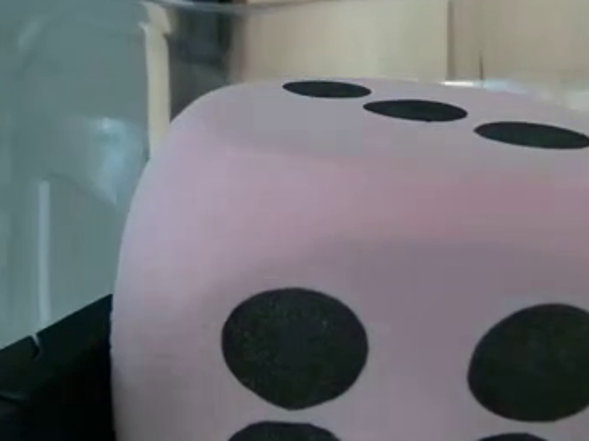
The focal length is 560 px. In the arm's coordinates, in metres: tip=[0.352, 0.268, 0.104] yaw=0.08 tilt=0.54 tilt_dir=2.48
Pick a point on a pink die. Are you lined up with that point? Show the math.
Pink die: pixel (410, 305)
Where the gripper would land: (390, 293)
Error right in the picture ~ 0.019 m
Error up in the picture ~ 0.007 m (measured in the arm's xy plane; from this camera angle, the point appears below the landing spot)
Picture right, in the arm's axes = (cos(yaw), sin(yaw)) = (cos(0.08), sin(0.08)) = (0.997, 0.080)
Picture up, in the arm's axes = (-sin(yaw), cos(yaw)) = (-0.080, 0.997)
Move = error right * picture right + error up * picture up = 0.019 * (0.997, 0.080) + 0.007 * (-0.080, 0.997) = (0.018, 0.008) m
New position = tip + move = (0.352, 0.268) + (0.018, 0.008) = (0.370, 0.276) m
Length of the move = sqrt(0.018**2 + 0.008**2) = 0.01970 m
Lined up (within 0.02 m)? 0.01970 < 0.02, so yes
